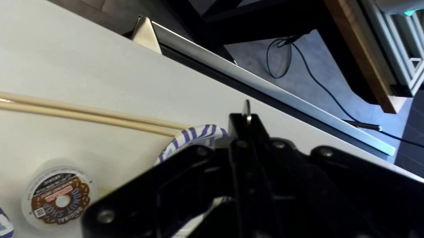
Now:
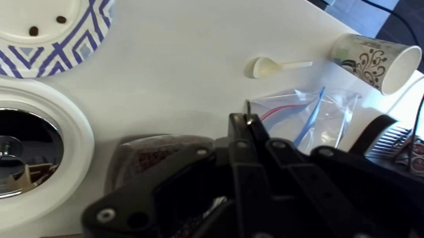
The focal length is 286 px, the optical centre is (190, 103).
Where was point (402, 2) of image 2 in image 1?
[408, 127]
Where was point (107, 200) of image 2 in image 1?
on the gripper
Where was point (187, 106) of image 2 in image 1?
out of view
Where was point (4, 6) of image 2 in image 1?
hidden
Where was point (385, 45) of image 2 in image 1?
out of view
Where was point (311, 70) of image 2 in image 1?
hidden
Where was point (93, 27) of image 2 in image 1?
hidden
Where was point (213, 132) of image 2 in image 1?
out of view
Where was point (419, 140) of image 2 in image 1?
out of view
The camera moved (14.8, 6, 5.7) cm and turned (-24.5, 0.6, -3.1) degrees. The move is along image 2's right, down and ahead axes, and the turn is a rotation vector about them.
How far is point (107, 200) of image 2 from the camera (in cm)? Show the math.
In image 1: it moves with the camera, so can't triangulate
Depth ≈ 9.2 cm
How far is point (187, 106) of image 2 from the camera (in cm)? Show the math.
In image 1: out of view, so can't triangulate
Depth ≈ 43.3 cm
